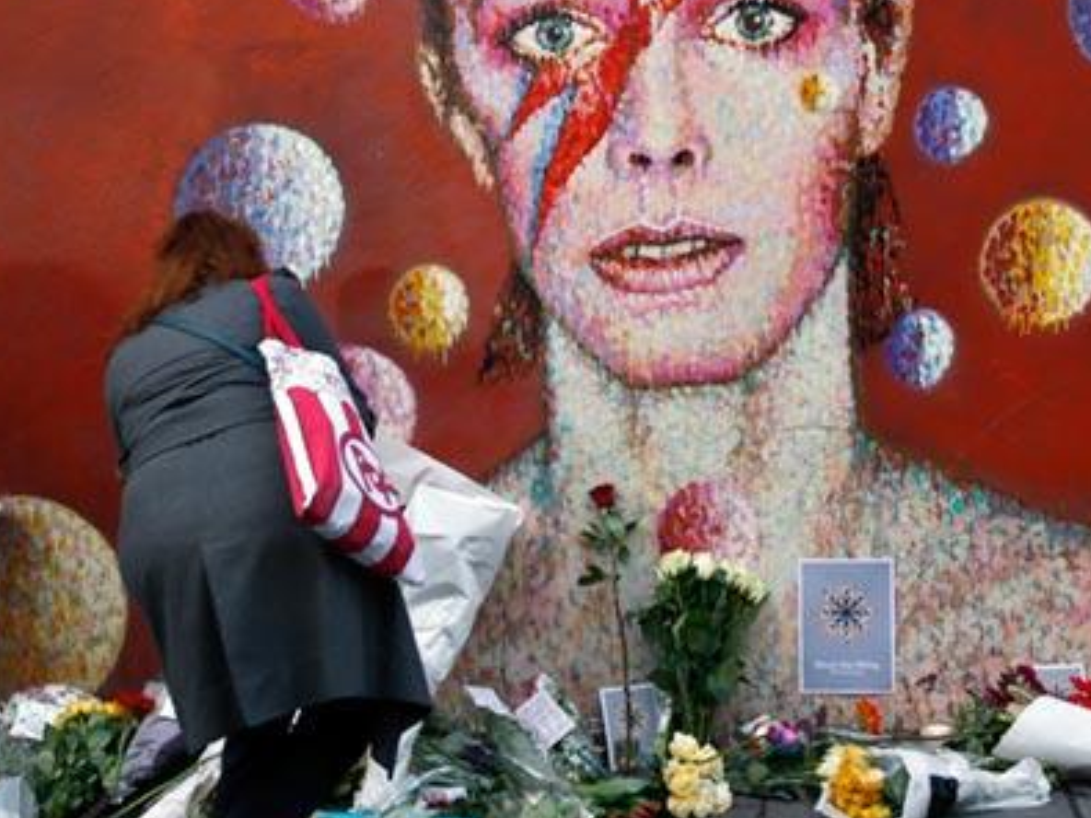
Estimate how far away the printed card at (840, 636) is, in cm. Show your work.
Edges: (846, 558), (846, 698)
Real span ≈ 39.8 cm
Span in pixels = 698 - 558 = 140 px
Focal length ≈ 1840 px
Distance from the camera = focal length · real span / span in pixels = 1840 · 39.8 / 140 = 523.1 cm
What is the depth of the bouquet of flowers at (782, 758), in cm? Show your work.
Edges: (726, 751), (824, 751)
Real span ≈ 26.3 cm
Span in pixels = 824 - 726 = 98 px
Distance from the camera = focal length · real span / span in pixels = 1840 · 26.3 / 98 = 493.8 cm
